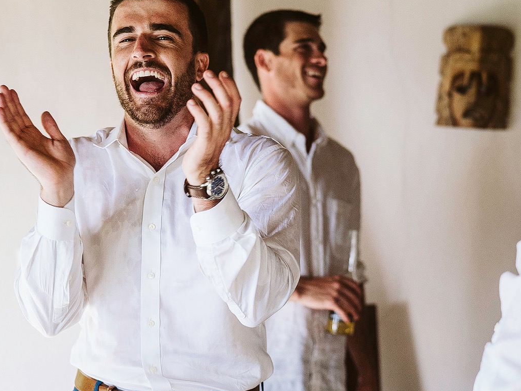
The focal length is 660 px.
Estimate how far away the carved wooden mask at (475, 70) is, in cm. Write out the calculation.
Edge pixels: (474, 24), (474, 128)
Actual span ~ 35.3 cm
Span in the image = 128 - 24 = 104 px
Distance from the camera = focal length * actual span / span in the image = 660 * 35.3 / 104 = 224.0 cm
